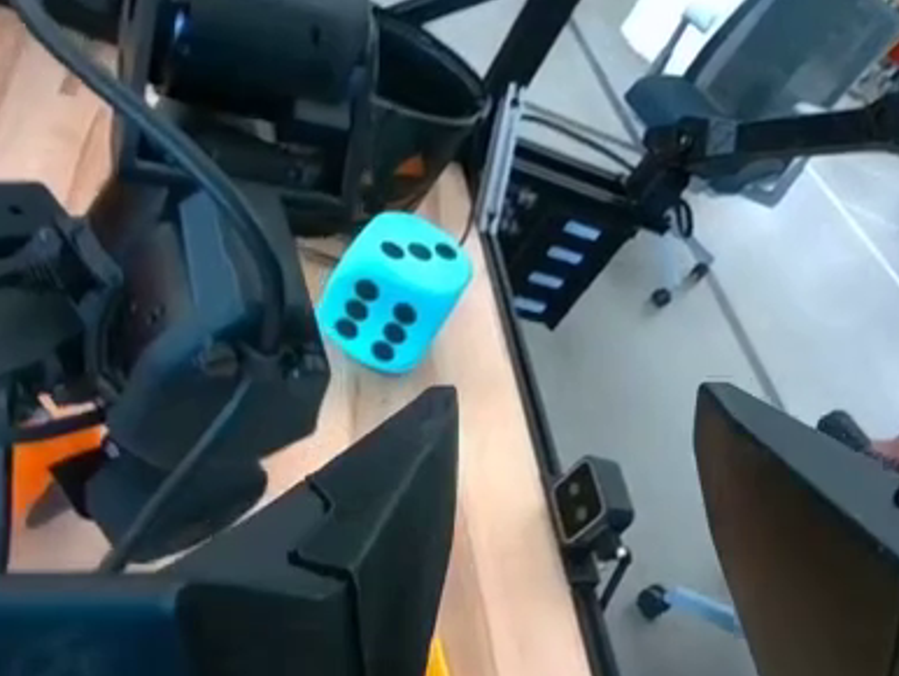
claw tip to the teal die distance: 0.387 metres
